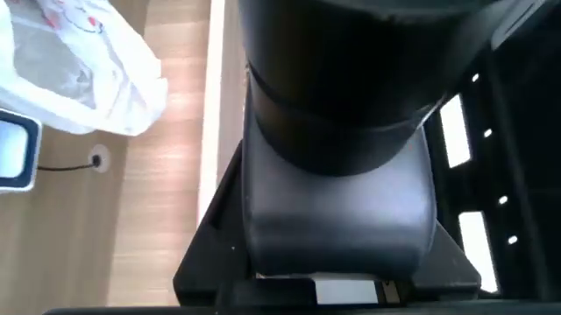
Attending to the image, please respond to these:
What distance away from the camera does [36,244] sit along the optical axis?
0.410 meters

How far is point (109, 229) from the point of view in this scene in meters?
0.550

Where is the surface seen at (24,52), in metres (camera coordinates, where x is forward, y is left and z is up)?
(0.393, 0.355, 0.141)

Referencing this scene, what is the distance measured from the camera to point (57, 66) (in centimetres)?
43.9

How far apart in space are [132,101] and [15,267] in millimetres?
282

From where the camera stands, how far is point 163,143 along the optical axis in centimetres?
61.7

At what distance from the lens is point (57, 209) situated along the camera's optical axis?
1.459 ft

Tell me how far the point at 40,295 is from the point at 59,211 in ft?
0.398

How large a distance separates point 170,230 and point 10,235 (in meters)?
0.234

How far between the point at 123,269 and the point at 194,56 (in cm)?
48.6

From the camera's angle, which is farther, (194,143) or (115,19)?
(194,143)

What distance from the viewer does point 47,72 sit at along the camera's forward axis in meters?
0.423

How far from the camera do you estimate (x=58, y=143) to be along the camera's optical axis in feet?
1.487

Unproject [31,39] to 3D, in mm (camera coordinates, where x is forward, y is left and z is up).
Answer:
(404, 355, 164)

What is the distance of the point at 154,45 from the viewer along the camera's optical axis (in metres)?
0.693

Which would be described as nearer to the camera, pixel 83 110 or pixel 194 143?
pixel 83 110

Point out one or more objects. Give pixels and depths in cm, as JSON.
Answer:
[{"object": "bag", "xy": [79, 71], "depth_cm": 47.7}]

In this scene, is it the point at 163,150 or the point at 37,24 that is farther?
the point at 163,150
